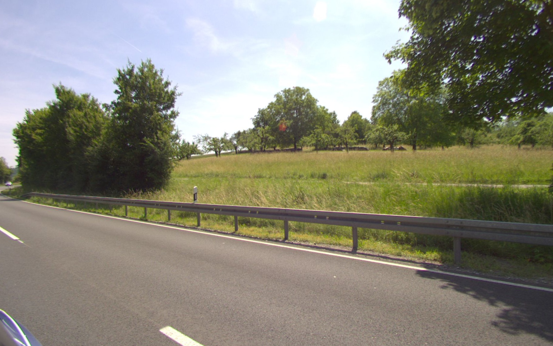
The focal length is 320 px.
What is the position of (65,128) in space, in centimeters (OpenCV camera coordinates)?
(-2395, -494, 3557)

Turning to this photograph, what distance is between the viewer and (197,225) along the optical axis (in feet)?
40.1

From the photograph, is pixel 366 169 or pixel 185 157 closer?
pixel 366 169

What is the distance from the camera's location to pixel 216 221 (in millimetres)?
12595

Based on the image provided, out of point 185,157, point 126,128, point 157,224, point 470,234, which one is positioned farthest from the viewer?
point 185,157

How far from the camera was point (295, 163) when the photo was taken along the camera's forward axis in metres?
30.0

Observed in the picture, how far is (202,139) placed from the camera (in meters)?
74.3

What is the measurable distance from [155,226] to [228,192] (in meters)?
5.73

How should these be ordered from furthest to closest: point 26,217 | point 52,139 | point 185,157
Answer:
point 185,157, point 52,139, point 26,217

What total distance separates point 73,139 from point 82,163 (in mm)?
3239

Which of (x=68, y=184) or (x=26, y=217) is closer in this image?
(x=26, y=217)

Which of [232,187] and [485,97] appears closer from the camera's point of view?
[485,97]

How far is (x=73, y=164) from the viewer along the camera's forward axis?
30.8 m

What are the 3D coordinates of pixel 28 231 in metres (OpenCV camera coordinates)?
(-8.25, 1.90, 10.37)

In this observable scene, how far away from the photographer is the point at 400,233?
20.4ft

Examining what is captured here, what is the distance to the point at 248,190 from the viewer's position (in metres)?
15.9

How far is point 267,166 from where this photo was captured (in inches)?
1219

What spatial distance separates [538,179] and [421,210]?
9298 millimetres

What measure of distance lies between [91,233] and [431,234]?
9.90m

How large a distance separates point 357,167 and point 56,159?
4199 cm

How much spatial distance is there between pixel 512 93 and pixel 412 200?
3908 millimetres

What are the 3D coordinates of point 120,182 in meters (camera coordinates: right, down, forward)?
(-12.78, 0.79, 25.63)

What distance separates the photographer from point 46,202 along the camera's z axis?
25.7 meters
